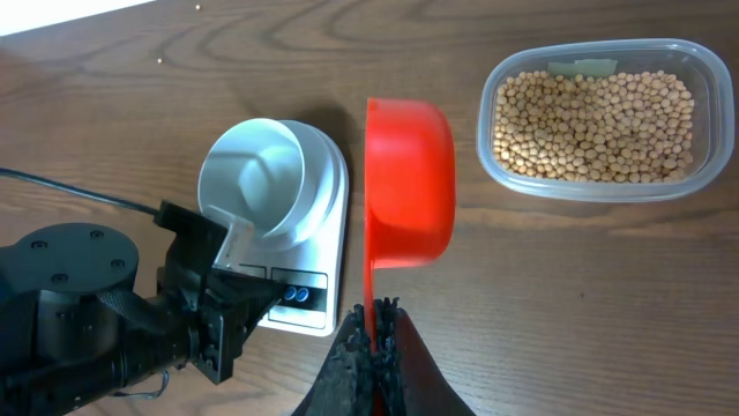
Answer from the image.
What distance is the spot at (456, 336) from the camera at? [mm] Around 338 mm.
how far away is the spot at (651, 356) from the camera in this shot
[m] Around 0.287 m.
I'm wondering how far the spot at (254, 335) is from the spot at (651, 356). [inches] Around 14.4 in.
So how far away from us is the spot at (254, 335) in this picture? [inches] Around 16.1 in.
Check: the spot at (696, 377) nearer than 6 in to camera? No.
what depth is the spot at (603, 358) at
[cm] Around 29.7 cm.
